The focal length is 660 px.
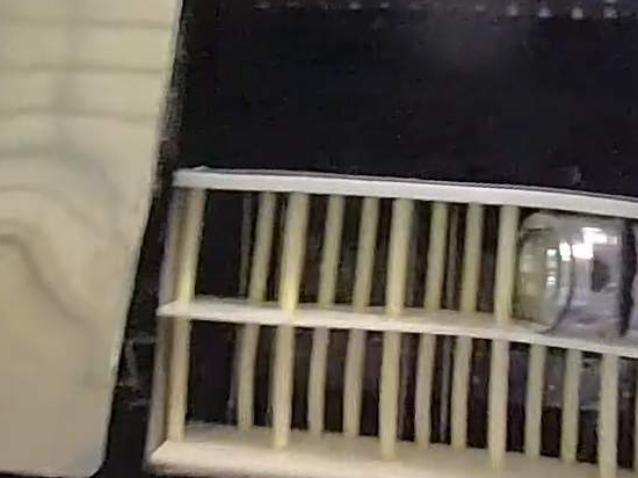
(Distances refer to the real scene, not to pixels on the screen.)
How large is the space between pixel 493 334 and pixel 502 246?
2.60 inches

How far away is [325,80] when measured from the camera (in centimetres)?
64.7

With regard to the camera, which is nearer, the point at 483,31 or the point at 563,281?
the point at 563,281

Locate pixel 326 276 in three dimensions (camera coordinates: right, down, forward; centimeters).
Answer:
(0.8, 2.9, 54.6)

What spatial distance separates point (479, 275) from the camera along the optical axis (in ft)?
1.71

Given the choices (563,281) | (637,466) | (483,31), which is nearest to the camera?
(563,281)

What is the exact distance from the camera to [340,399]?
55.0 cm

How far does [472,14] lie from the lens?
571 mm

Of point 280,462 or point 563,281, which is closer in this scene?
point 563,281

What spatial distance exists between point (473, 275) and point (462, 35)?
8.96 inches

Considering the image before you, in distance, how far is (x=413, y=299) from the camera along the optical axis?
21.38 inches

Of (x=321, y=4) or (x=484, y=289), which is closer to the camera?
(x=484, y=289)

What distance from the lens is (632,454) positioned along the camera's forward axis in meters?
0.51

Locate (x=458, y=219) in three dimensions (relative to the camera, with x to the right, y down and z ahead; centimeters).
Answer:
(11.5, -1.6, 53.2)

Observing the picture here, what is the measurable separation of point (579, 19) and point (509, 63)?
0.07 m

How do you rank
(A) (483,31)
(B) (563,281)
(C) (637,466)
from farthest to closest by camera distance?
(A) (483,31), (C) (637,466), (B) (563,281)

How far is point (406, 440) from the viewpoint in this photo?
0.54 meters

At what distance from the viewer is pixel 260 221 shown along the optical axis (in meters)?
0.56

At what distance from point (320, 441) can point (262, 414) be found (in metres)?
0.05

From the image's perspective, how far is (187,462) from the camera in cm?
51.1

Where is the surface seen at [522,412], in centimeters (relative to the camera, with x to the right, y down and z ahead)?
(16.2, 13.6, 52.2)

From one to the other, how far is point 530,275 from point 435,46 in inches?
9.68

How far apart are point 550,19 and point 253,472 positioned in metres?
0.44
